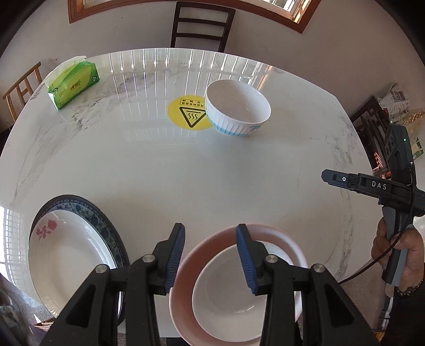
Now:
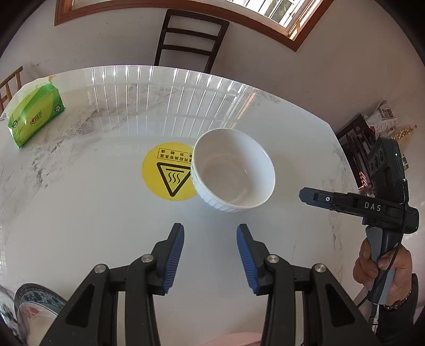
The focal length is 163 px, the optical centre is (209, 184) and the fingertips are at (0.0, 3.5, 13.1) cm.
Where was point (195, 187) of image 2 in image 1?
[209, 121]
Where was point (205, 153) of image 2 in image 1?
[216, 96]
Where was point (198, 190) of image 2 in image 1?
[212, 122]
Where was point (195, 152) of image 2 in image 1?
[207, 93]
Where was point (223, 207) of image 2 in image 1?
[233, 128]
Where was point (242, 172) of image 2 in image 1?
[245, 109]
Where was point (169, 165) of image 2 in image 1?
[188, 108]
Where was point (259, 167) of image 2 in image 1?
[258, 107]
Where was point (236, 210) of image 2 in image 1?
[245, 134]
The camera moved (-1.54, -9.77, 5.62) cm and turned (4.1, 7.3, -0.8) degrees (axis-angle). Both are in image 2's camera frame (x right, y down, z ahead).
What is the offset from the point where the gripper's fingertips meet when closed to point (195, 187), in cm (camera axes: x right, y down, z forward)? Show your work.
Same point in image 1: (209, 121)
Lens distortion: too large to triangulate
Estimated depth ~ 19.4 cm
Right of the camera = (x - centre x) * depth / focal length = (195 - 209) * 19.4 / 163 = -1.7 cm
Down from the camera = (y - centre y) * depth / focal length = (187 - 184) * 19.4 / 163 = 0.4 cm
Offset = (right, down, depth) - fingertips = (-1.7, 0.4, 19.4) - (0.0, 3.5, 13.1) = (-1.7, -3.1, 6.3) cm
Is that point where the fingertips would close? no
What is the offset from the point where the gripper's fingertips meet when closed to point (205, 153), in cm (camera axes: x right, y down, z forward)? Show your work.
Same point in image 1: (216, 96)
Lens distortion: too large to triangulate
Estimated depth ~ 22.0 cm
Right of the camera = (x - centre x) * depth / focal length = (205 - 209) * 22.0 / 163 = -0.5 cm
Down from the camera = (y - centre y) * depth / focal length = (153 - 184) * 22.0 / 163 = -4.2 cm
Offset = (right, down, depth) - fingertips = (-0.5, -4.2, 22.0) - (0.0, 3.5, 13.1) = (-0.5, -7.7, 8.9) cm
Is that point where the fingertips would close? no
